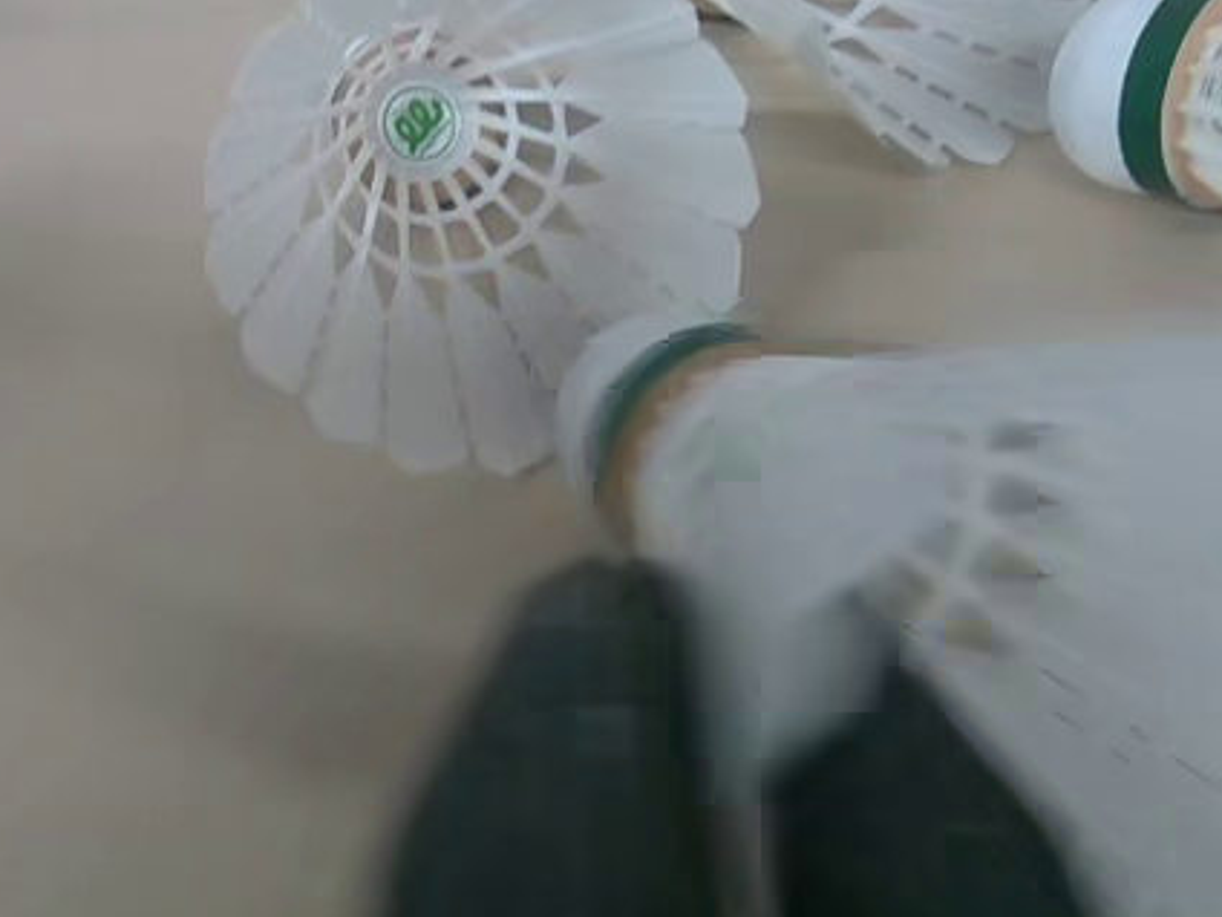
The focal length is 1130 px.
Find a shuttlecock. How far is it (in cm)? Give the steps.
Pixel: (476, 162)
Edges: (252, 365), (687, 10)
Size in pixels = √((687 − 252)² + (365 − 10)²) = 561 px
Real size ≈ 7.4 cm
Depth = focal length × real size ÷ size in pixels = 1130 × 7.4 ÷ 561 = 14.9 cm
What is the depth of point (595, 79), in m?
0.15
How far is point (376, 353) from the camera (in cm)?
14.9
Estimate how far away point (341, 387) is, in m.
0.15
